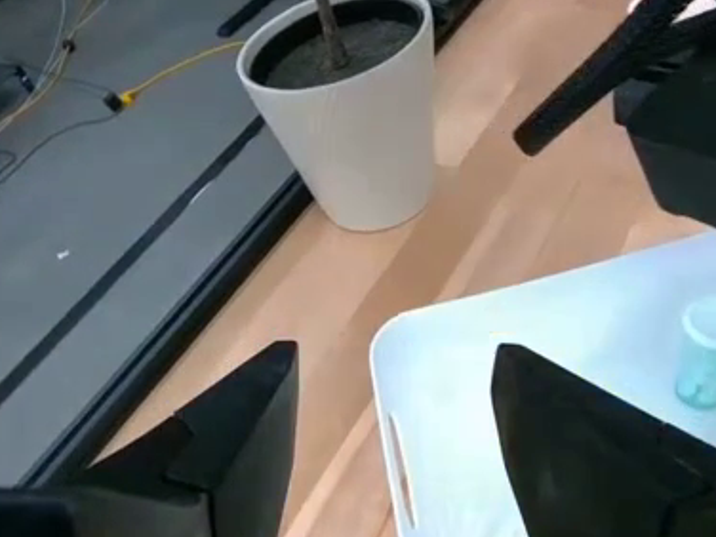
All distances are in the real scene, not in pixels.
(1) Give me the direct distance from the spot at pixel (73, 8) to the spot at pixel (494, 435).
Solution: The distance of the spot at pixel (73, 8) from the spot at pixel (494, 435) is about 4.12 metres.
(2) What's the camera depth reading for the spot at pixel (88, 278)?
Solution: The spot at pixel (88, 278) lies at roughly 1.95 metres from the camera.
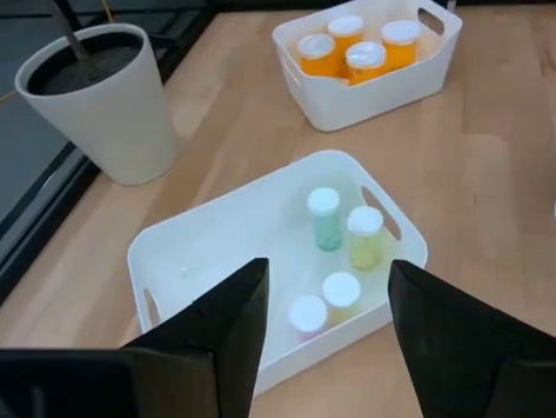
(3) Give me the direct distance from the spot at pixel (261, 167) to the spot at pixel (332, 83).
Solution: The distance of the spot at pixel (261, 167) from the spot at pixel (332, 83) is about 0.12 metres.
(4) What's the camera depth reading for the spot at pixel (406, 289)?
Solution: The spot at pixel (406, 289) lies at roughly 0.09 metres from the camera.
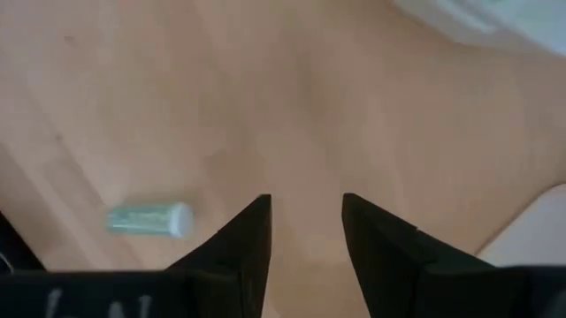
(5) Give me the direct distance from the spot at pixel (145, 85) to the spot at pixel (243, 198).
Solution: The distance of the spot at pixel (145, 85) from the spot at pixel (243, 198) is about 0.11 metres.
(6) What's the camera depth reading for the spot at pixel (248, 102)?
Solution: The spot at pixel (248, 102) lies at roughly 0.21 metres from the camera.
